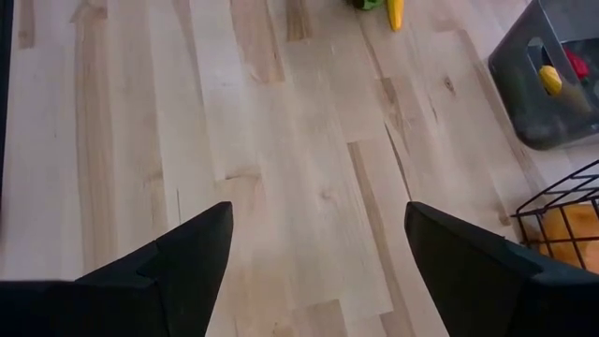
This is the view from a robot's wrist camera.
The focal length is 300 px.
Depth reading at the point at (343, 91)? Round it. ~13 inches.
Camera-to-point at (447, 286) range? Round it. ~3 inches.
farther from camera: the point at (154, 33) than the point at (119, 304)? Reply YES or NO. YES.
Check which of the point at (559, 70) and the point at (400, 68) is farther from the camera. The point at (400, 68).
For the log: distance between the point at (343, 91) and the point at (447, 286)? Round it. ~10 inches.
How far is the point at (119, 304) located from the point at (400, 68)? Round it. ~13 inches.
